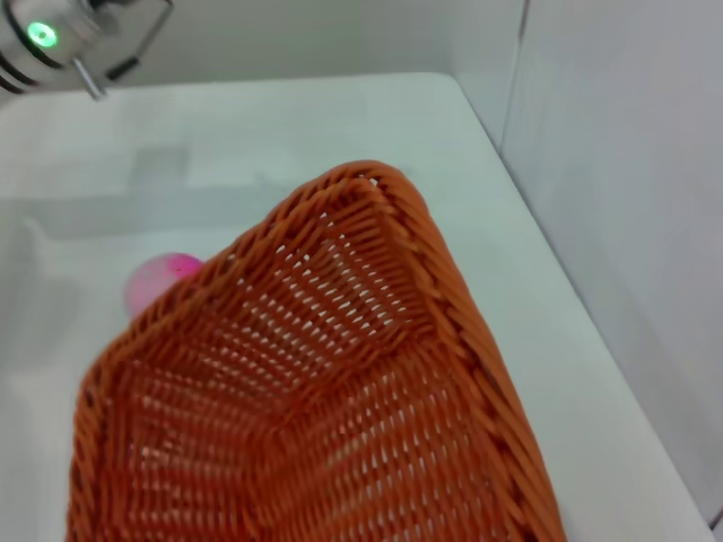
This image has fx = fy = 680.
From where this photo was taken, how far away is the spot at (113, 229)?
Around 21.5 inches.
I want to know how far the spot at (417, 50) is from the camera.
Around 30.3 inches.
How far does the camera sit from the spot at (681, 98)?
Around 13.7 inches.
